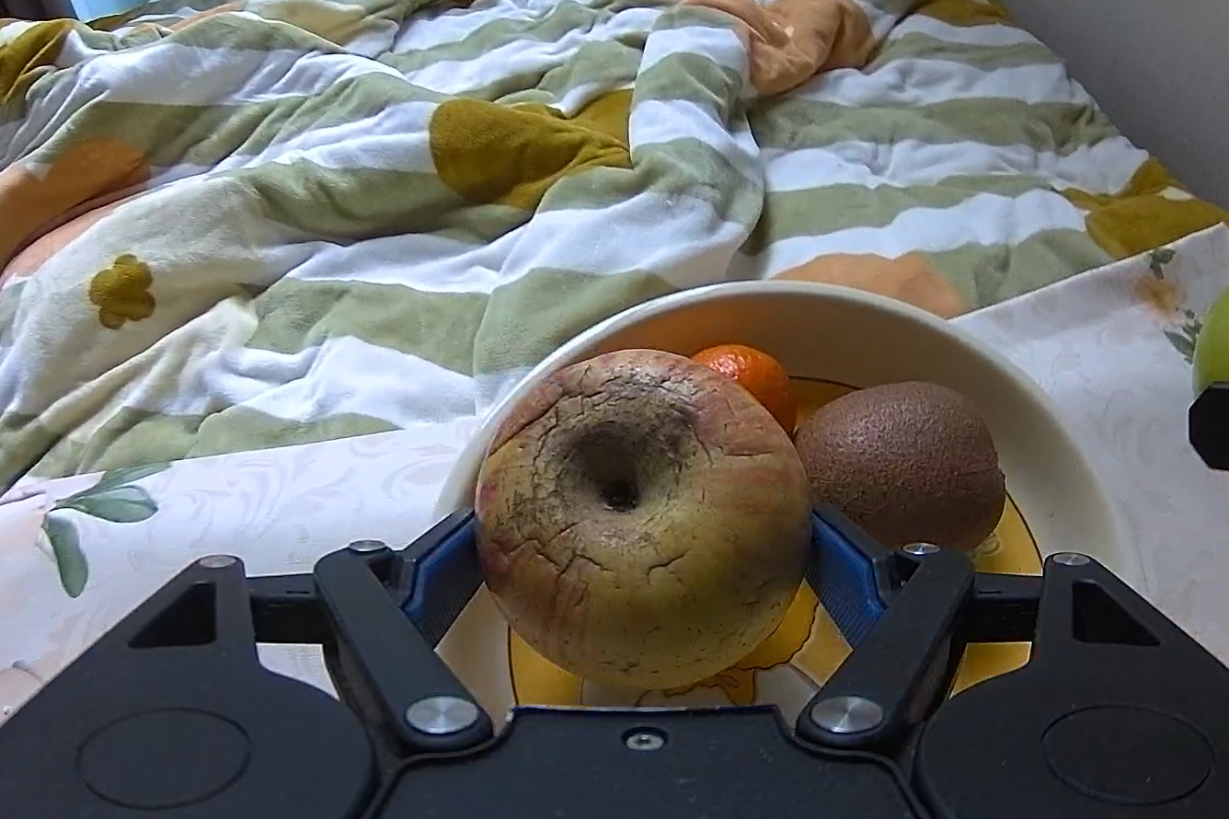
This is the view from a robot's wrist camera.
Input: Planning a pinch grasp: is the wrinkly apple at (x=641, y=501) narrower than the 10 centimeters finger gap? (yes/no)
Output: yes
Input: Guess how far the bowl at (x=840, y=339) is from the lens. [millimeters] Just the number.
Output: 207
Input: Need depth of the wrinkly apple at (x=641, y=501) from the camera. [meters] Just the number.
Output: 0.123
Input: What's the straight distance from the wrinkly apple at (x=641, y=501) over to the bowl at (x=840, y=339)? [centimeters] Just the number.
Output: 10.9
